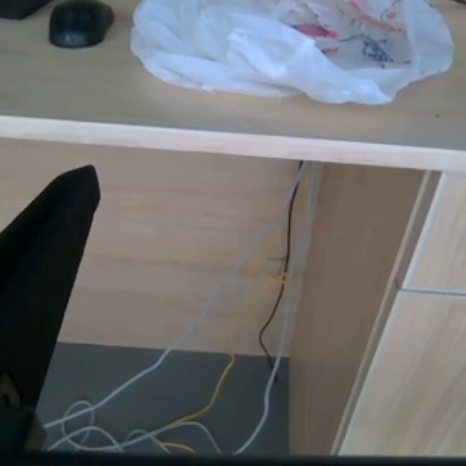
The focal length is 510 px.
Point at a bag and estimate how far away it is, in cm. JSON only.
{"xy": [217, 37], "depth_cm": 37.8}
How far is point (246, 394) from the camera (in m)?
1.216
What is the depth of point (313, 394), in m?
0.851
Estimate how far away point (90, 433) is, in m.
1.155
